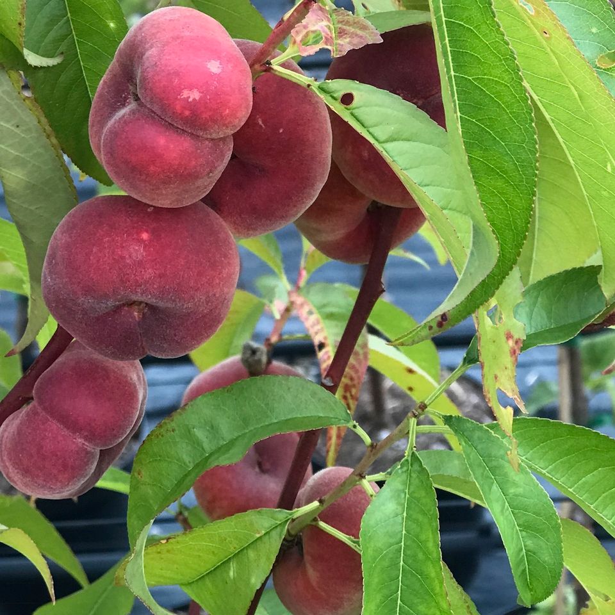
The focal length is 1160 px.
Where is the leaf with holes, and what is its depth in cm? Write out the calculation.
Pixel: (221, 437)
Edge pixels: (131, 485), (316, 385)
Size in the image = √((316 − 131)² + (485 − 385)²) = 210 px
Actual size ≈ 7.0 cm
Distance from the camera = focal length × actual size / size in the image = 1160 × 7.0 / 210 = 38.7 cm
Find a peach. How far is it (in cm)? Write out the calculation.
Pixel: (170, 106)
Edge pixels: (147, 202), (195, 10)
Size in the image = √((195 − 147)² + (202 − 10)²) = 198 px
Actual size ≈ 5.7 cm
Distance from the camera = focal length × actual size / size in the image = 1160 × 5.7 / 198 = 33.4 cm
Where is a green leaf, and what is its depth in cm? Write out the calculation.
Pixel: (425, 185)
Edge pixels: (355, 81), (484, 300)
Size in the image = √((484 − 355)² + (300 − 81)²) = 254 px
Actual size ≈ 7.2 cm
Distance from the camera = focal length × actual size / size in the image = 1160 × 7.2 / 254 = 32.9 cm
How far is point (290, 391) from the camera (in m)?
0.397
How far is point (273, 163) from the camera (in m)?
0.372
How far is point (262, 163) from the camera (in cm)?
37.3
